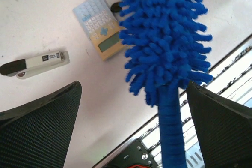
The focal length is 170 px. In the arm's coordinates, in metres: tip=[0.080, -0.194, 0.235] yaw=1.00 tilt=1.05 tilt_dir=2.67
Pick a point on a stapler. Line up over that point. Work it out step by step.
Stapler: at (35, 64)
Where the gripper would land: (137, 86)
Gap right in the picture ≈ -0.265 m
Gap up in the picture ≈ 0.058 m
Picture right, in the arm's axes = (cos(yaw), sin(yaw)) = (cos(1.00), sin(1.00)) = (0.540, 0.841)
Picture up, in the arm's axes = (-sin(yaw), cos(yaw)) = (-0.841, 0.540)
Move = gap right · picture right + gap up · picture up = -0.265 · (0.540, 0.841) + 0.058 · (-0.841, 0.540) = (-0.192, -0.192) m
New position = tip + move = (0.080, -0.194) + (-0.192, -0.192) = (-0.112, -0.386) m
Distance to move = √((-0.192)² + (-0.192)²) = 0.272 m
Lined up already (within 0.02 m)? 0.272 ≥ 0.02, so no
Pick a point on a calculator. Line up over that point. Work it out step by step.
Calculator: at (99, 26)
Where the gripper would land: (137, 86)
Gap right in the picture ≈ -0.123 m
Gap up in the picture ≈ 0.151 m
Picture right, in the arm's axes = (cos(yaw), sin(yaw)) = (cos(1.00), sin(1.00)) = (0.540, 0.841)
Picture up, in the arm's axes = (-sin(yaw), cos(yaw)) = (-0.841, 0.540)
Move = gap right · picture right + gap up · picture up = -0.123 · (0.540, 0.841) + 0.151 · (-0.841, 0.540) = (-0.193, -0.022) m
New position = tip + move = (0.080, -0.194) + (-0.193, -0.022) = (-0.113, -0.216) m
Distance to move = √((-0.193)² + (-0.022)²) = 0.194 m
Lined up already (within 0.02 m)? 0.194 ≥ 0.02, so no
